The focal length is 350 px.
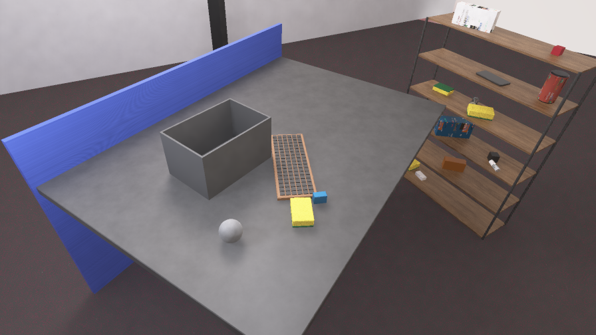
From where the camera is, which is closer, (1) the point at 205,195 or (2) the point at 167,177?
(1) the point at 205,195

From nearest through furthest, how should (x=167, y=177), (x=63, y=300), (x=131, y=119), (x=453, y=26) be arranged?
(x=167, y=177), (x=131, y=119), (x=63, y=300), (x=453, y=26)

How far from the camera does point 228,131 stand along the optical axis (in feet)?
4.40

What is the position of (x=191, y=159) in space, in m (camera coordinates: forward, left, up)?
(1.049, 0.320, 0.023)

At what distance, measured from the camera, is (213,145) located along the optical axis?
1307 millimetres

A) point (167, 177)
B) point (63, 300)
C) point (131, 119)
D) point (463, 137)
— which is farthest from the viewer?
point (463, 137)

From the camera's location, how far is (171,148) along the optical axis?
1.10m

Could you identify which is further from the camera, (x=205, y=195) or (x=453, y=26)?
(x=453, y=26)

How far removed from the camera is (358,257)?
1.71 m

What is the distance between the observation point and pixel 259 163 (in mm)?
1252

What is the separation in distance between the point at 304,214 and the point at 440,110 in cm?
96.1

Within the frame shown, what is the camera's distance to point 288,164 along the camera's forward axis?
123.9 centimetres

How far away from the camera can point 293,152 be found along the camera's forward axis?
1.29 meters

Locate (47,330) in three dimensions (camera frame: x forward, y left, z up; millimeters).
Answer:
(1375, 984, -639)

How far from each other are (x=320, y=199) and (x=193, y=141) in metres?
0.49

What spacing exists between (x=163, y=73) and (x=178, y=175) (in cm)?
47.7

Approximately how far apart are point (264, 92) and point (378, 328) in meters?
1.16

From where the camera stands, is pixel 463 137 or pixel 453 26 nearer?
pixel 453 26

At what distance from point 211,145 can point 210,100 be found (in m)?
0.39

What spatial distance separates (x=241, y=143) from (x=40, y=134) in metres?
0.61

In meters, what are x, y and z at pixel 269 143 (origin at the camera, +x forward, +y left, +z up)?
(1.246, 0.103, 0.086)

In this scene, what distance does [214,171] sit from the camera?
3.515 ft

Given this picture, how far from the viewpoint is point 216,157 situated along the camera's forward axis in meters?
1.05
